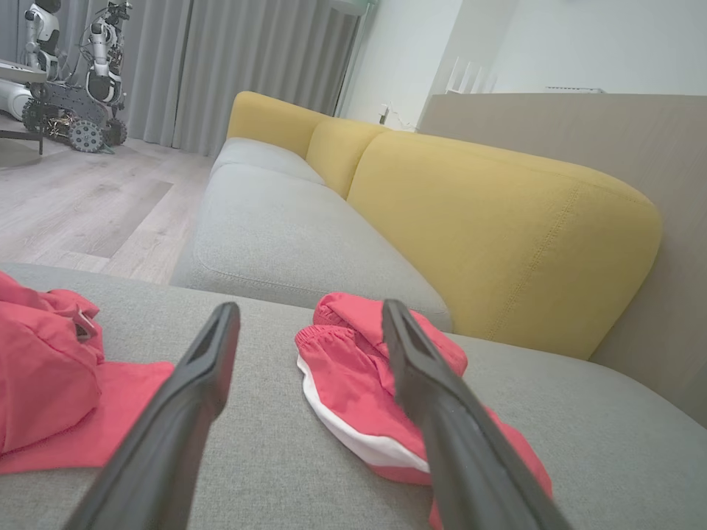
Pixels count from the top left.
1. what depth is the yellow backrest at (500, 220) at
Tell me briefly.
Approximately 793 mm.
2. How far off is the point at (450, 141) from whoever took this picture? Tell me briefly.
About 1174 mm.
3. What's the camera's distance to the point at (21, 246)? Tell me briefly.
Depth: 994 mm.
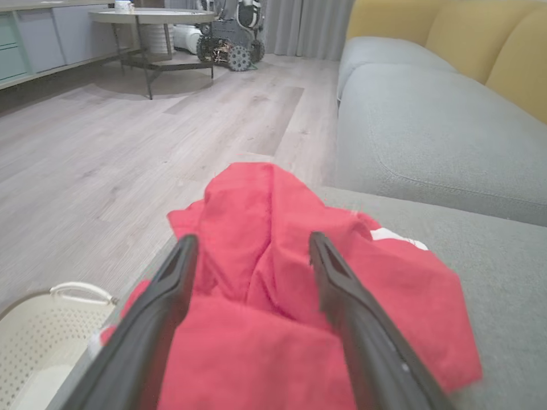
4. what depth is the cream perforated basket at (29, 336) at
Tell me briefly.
Approximately 458 mm.
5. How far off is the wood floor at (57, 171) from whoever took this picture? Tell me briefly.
About 1020 mm.
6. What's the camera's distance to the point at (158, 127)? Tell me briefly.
Depth: 1421 mm.
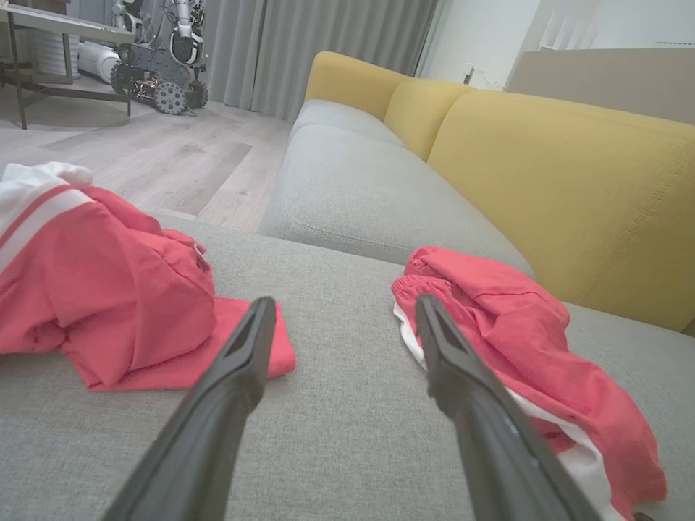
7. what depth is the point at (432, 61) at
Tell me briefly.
Approximately 2883 mm.
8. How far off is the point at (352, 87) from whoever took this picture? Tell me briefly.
About 2614 mm.
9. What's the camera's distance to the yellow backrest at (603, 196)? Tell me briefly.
Depth: 679 mm.
